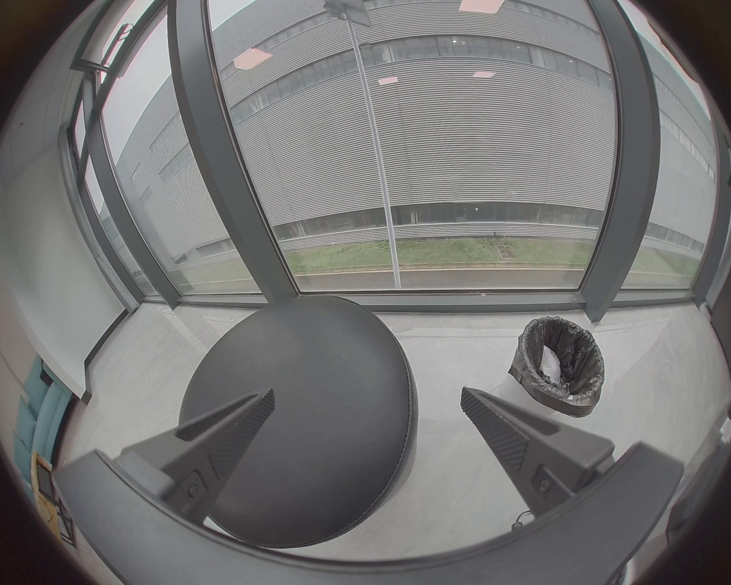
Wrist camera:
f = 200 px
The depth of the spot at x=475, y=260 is 699 millimetres.
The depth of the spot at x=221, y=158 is 509 millimetres.
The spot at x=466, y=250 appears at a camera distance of 684 millimetres.
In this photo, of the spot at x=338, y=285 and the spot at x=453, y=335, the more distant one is the spot at x=338, y=285.
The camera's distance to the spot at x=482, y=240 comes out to 644 millimetres.
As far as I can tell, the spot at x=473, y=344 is 643 millimetres from the camera.
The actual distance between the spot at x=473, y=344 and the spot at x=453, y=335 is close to 83 millimetres.
